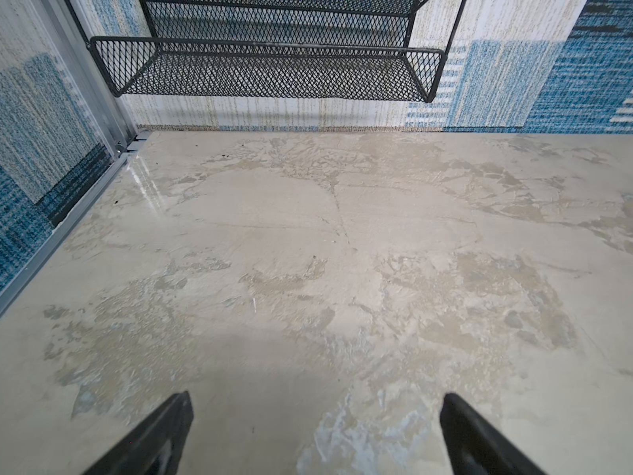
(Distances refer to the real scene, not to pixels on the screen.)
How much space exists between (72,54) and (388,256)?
43.8 cm

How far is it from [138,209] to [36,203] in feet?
0.443

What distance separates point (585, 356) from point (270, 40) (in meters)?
0.416

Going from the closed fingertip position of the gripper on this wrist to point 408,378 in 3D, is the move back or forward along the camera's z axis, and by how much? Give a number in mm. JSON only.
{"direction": "forward", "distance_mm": 78}

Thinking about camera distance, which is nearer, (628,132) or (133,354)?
(133,354)

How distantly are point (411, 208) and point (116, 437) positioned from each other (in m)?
0.281

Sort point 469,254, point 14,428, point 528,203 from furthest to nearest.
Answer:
point 528,203
point 469,254
point 14,428

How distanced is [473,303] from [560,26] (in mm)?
389

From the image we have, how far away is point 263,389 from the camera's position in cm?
16.8

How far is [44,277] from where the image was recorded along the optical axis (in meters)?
0.218

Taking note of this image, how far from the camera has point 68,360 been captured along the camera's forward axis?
0.177m

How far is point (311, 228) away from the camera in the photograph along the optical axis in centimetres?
25.9

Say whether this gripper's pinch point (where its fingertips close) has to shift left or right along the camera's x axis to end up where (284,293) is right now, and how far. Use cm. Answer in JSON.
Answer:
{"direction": "left", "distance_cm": 2.5}

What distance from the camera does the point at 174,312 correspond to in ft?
0.658

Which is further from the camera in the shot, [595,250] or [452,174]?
[452,174]

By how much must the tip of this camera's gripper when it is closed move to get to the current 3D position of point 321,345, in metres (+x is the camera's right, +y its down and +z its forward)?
(0.005, 0.022, 0.091)

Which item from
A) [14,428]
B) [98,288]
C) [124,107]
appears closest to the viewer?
[14,428]

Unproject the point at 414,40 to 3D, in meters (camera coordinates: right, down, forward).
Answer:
(0.131, -0.246, 0.347)

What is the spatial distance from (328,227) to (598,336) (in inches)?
8.53

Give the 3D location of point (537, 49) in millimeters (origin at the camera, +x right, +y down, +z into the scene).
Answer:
(305, -242, 359)

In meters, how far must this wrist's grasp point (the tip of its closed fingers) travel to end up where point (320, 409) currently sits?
0.082

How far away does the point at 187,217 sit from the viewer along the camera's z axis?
10.48 inches

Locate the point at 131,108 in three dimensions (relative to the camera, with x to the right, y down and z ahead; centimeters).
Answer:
(-27.4, -17.9, 38.5)

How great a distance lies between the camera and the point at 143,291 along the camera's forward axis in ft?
0.691

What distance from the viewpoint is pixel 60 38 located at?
0.304 m

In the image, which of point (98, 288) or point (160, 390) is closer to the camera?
point (160, 390)

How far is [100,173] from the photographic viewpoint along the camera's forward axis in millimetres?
385
